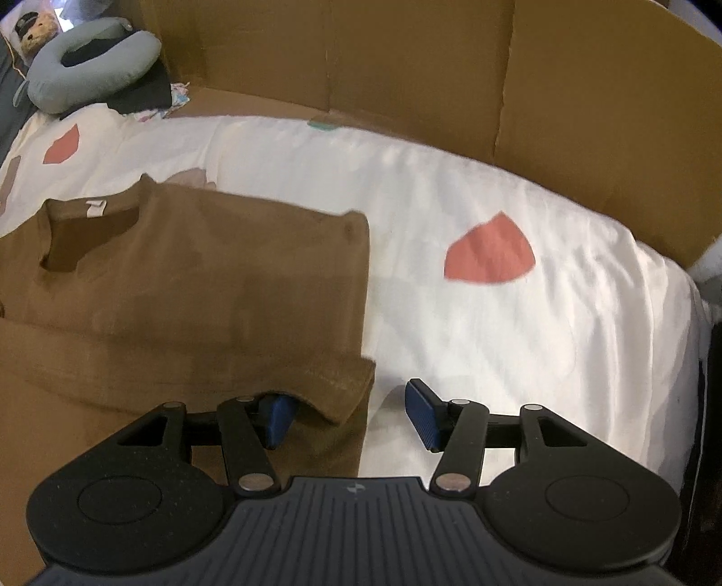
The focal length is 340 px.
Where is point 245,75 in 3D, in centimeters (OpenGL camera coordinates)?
(-17.3, 34.7, -38.3)

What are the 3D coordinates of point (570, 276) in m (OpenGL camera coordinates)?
(0.148, 0.025, -0.207)

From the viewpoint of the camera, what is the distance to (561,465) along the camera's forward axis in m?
0.05

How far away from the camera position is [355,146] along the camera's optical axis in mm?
292

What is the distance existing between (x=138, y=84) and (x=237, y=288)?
1.659ft

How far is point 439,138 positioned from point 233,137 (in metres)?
0.22

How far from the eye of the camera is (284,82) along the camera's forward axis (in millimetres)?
355

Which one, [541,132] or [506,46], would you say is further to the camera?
[541,132]

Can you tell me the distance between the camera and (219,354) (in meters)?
0.16

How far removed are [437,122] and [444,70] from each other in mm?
62

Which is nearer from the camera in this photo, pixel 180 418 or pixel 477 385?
pixel 180 418

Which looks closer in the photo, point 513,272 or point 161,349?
point 161,349

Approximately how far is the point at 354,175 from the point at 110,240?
22.3 centimetres

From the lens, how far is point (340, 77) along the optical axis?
304 mm

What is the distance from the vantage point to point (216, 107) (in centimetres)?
40.8

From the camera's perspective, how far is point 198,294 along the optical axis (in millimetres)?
188

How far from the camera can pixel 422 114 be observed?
297 millimetres
